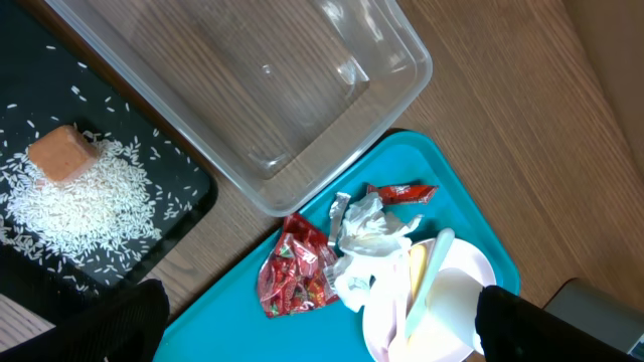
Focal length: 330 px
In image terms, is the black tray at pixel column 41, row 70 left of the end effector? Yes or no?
yes

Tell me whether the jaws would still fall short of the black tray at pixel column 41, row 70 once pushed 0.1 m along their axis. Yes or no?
yes

